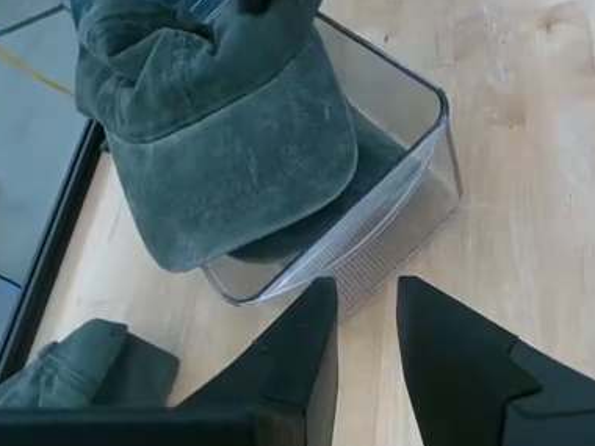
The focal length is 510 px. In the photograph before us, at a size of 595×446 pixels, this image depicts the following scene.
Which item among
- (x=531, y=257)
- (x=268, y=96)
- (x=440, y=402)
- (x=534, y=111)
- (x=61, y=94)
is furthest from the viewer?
(x=61, y=94)

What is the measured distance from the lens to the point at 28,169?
2.439 meters

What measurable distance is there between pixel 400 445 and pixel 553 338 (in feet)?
0.337

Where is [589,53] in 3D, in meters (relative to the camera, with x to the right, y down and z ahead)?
(0.198, -0.115, 0.331)

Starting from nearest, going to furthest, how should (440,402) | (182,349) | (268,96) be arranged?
(440,402), (268,96), (182,349)

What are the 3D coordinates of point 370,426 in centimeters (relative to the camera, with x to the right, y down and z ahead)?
(4.3, 11.9, 29.9)

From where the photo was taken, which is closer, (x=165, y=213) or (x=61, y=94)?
(x=165, y=213)

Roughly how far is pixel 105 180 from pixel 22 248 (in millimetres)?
1899

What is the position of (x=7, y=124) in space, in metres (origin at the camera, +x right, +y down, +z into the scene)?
(-1.587, -0.541, 2.782)

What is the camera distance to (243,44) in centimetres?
21.2

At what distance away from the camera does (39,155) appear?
2452 millimetres

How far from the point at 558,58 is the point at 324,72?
212 millimetres

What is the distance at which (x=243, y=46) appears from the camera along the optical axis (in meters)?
0.213

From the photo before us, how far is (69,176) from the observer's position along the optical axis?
56.7 cm

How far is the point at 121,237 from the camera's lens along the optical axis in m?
0.493

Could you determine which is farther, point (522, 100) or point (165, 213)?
point (522, 100)

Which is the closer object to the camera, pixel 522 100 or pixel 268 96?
pixel 268 96

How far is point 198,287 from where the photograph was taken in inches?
16.34

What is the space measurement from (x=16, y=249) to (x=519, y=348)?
2452 millimetres

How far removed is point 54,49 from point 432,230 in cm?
317.4

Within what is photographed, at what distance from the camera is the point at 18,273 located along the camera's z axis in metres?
2.116

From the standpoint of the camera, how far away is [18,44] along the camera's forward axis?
10.546 feet

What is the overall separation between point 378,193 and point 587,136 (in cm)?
15.5
